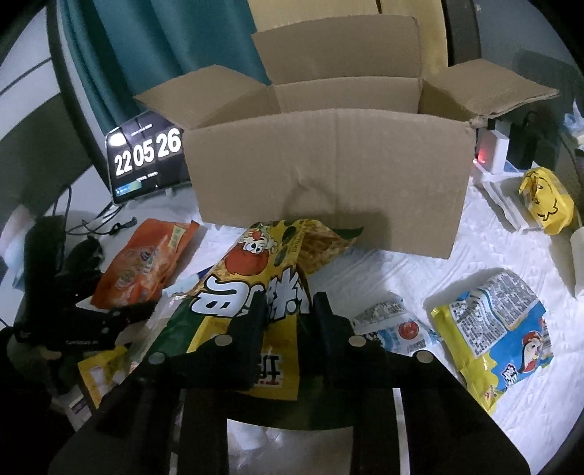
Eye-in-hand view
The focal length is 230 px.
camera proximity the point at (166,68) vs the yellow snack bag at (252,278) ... the yellow snack bag at (252,278)
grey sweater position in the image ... no grey sweater visible
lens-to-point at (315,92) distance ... 12.8 inches
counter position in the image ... (420,263)
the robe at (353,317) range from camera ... can't see any robe
